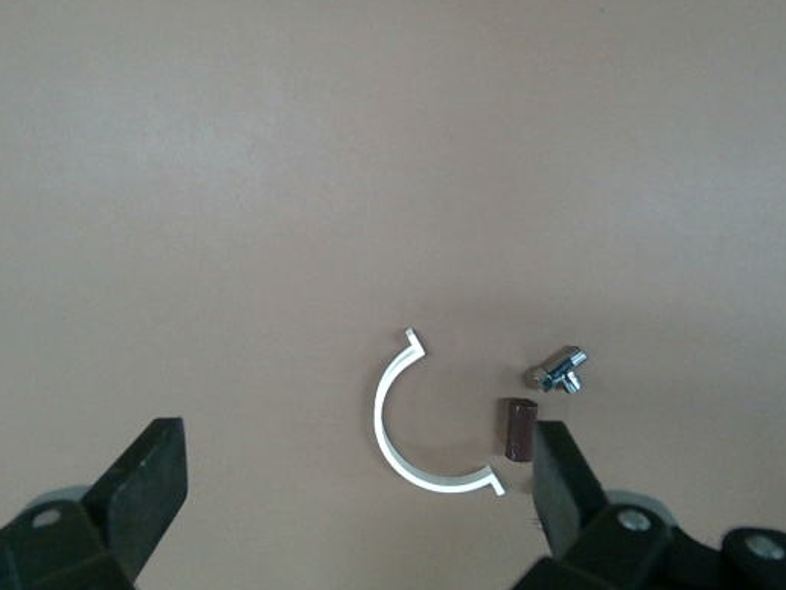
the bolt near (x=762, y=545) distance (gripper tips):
10 cm
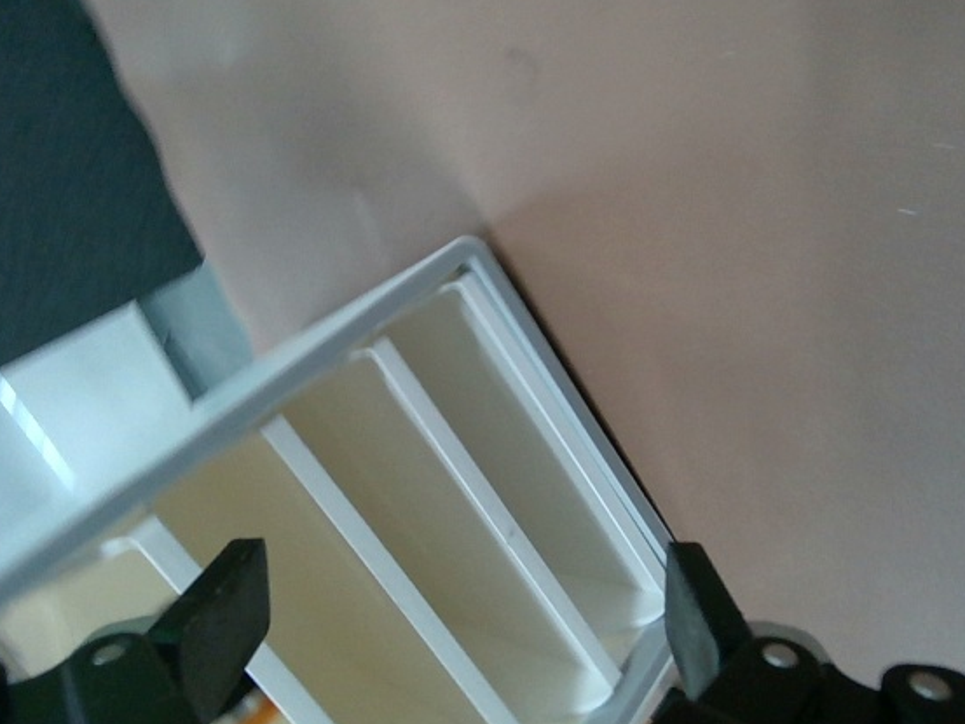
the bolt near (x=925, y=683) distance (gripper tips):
10 cm
